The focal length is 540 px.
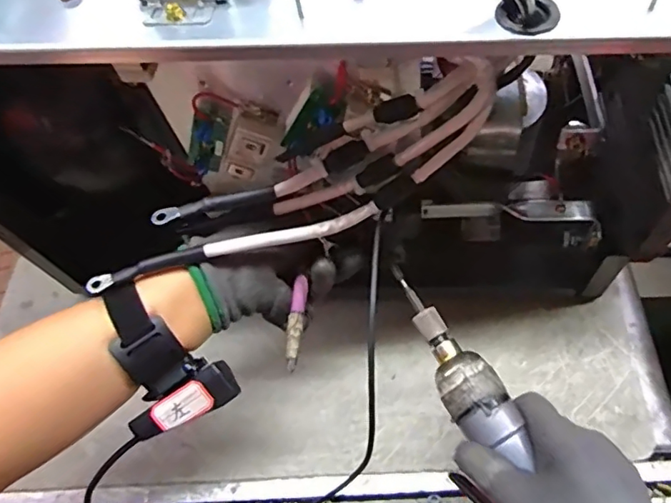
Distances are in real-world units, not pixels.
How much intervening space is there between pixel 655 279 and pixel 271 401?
0.57m

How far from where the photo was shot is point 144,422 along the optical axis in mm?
374

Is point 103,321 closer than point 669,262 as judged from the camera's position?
Yes

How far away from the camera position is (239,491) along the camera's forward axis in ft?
1.45

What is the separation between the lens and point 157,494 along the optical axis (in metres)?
0.45

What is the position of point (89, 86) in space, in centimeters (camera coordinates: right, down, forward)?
(-18.1, -12.3, 41.8)

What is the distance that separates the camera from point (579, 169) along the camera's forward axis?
493 millimetres

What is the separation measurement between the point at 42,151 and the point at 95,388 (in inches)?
8.41

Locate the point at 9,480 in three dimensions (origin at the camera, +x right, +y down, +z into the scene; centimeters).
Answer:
(-19.3, 13.7, 34.5)

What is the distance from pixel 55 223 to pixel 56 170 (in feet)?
0.21

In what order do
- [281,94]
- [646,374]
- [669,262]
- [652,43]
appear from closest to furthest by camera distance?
1. [652,43]
2. [281,94]
3. [646,374]
4. [669,262]

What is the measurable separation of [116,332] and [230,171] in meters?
0.15

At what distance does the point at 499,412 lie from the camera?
0.33 m

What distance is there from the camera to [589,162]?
0.49 metres

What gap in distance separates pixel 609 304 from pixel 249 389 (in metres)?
0.33

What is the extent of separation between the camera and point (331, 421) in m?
0.46

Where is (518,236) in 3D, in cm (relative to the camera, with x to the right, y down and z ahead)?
(17.7, -1.4, 50.1)

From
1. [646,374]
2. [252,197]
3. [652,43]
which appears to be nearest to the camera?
[652,43]

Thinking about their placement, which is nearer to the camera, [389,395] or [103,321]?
[103,321]

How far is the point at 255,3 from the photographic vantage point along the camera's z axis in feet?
0.93

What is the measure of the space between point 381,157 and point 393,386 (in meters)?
0.21

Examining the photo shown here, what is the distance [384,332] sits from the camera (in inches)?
18.94

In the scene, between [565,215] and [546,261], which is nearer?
[565,215]
